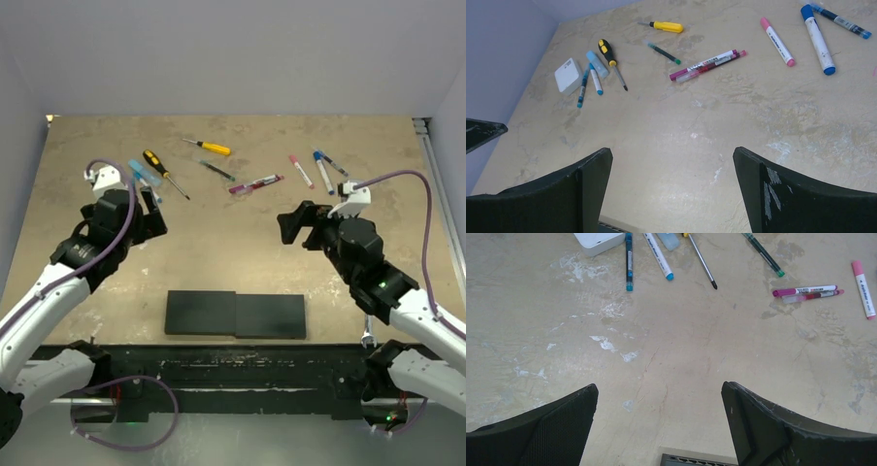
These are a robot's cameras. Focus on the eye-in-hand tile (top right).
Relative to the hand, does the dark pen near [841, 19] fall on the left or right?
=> Right, judging by the image.
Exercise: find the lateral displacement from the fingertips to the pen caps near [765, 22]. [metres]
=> Roughly 0.172 m right.
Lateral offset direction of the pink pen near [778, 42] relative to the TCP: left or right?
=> My answer: right.
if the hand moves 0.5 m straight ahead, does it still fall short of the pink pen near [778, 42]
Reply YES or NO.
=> NO.
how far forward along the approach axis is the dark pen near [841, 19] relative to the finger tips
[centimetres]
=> 26.3 cm more.
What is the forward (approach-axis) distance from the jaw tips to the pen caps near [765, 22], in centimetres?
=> 31.8 cm from the fingertips.
